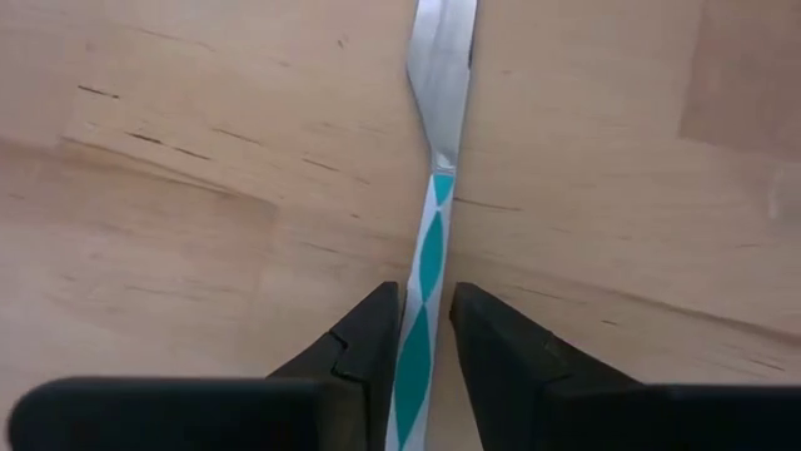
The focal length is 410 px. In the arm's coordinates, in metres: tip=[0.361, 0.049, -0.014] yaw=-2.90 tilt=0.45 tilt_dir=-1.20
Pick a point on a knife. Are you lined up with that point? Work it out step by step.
Knife: pixel (441, 44)
Going straight down, the gripper lands at: (436, 296)
Error right in the image ~ 0.002 m
Error up in the image ~ 0.070 m
Image right, in the arm's axes = (cos(yaw), sin(yaw)) = (cos(-2.90), sin(-2.90)) = (-0.971, -0.239)
Image up, in the arm's axes = (-sin(yaw), cos(yaw)) = (0.239, -0.971)
Move = error right * image right + error up * image up = 0.002 * (-0.971, -0.239) + 0.070 * (0.239, -0.971) = (0.015, -0.068) m
Goal = tip + move = (0.361, 0.049) + (0.015, -0.068) = (0.376, -0.019) m
Length of the move = sqrt(0.015**2 + (-0.068)**2) = 0.070 m
Lined up (within 0.02 m)? 0.070 >= 0.02, so no
